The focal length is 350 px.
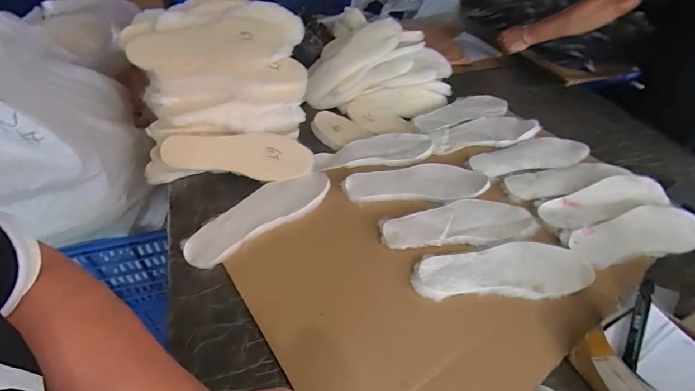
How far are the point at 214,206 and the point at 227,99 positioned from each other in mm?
215

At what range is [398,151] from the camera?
76.8 centimetres

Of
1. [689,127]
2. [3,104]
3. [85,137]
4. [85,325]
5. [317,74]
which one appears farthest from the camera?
[689,127]

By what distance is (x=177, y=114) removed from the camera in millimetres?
673

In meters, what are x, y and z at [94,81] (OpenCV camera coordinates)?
(-0.578, -0.260, 0.798)

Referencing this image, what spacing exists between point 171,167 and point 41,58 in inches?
15.47

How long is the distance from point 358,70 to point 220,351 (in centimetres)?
67.2

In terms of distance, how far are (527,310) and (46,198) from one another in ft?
2.96

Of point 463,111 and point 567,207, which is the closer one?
point 567,207

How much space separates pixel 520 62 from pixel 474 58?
0.15m

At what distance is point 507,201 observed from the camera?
26.78 inches

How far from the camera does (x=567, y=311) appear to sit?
53.1 cm

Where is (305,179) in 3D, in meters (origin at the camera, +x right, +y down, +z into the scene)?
(-0.081, -0.032, 0.681)

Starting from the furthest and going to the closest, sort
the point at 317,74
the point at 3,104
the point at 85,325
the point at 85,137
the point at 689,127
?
the point at 689,127, the point at 317,74, the point at 85,137, the point at 3,104, the point at 85,325

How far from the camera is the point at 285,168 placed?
0.70 meters

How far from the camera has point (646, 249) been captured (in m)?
0.60

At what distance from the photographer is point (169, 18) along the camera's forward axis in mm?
688

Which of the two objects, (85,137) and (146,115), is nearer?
(85,137)

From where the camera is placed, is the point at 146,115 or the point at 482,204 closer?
the point at 482,204

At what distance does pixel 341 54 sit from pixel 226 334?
0.69m

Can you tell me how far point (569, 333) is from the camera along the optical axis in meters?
0.51

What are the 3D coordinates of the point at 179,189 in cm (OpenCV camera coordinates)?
(-32.9, -1.1, 68.4)

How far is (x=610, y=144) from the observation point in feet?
2.87
